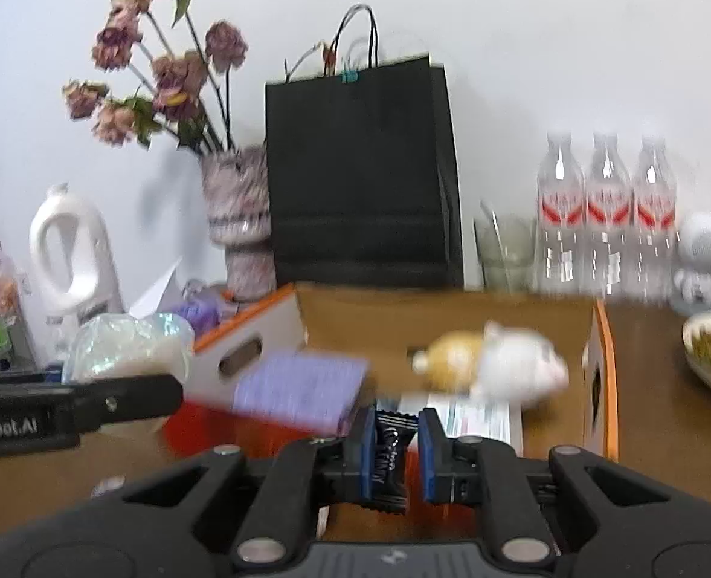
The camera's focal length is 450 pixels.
Q1. If I'm looking through this camera, how far away is the white figurine at 702,258, in millimeters?
A1. around 445 millimeters

Q2. If I'm looking through this camera, how far away is the white plush toy at 521,364, in millimeters?
A2. around 273 millimeters

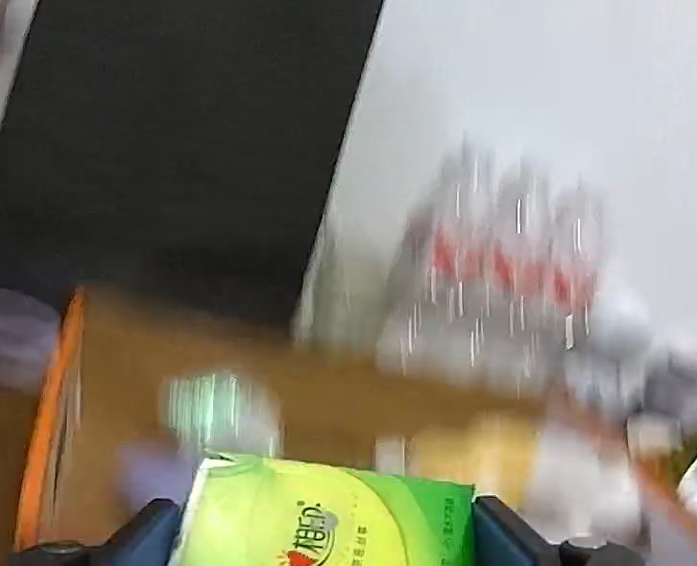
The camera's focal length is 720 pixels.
Q3. If I'm looking through this camera, how far away is the surface at 315,84, in millimeters?
A3. around 520 millimeters

Q4. If I'm looking through this camera, how far away is the surface at 530,556, in millimeters?
A4. around 111 millimeters

